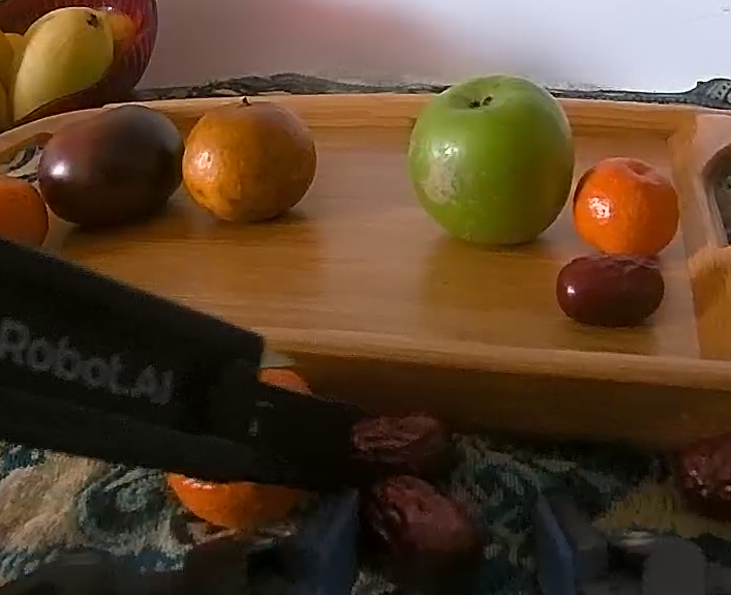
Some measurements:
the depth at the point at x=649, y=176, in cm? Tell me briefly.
The camera is 25 cm from the point at x=649, y=176.
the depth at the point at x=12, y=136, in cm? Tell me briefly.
The camera is 38 cm from the point at x=12, y=136.
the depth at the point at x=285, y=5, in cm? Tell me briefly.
The camera is 71 cm from the point at x=285, y=5.
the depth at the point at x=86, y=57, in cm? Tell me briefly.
The camera is 52 cm from the point at x=86, y=57.
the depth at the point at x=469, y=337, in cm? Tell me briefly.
The camera is 22 cm from the point at x=469, y=337.
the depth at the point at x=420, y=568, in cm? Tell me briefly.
The camera is 12 cm from the point at x=420, y=568.
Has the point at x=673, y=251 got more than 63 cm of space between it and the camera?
No
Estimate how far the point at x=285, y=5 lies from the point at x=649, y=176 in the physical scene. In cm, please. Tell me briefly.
Straight line: 55 cm.
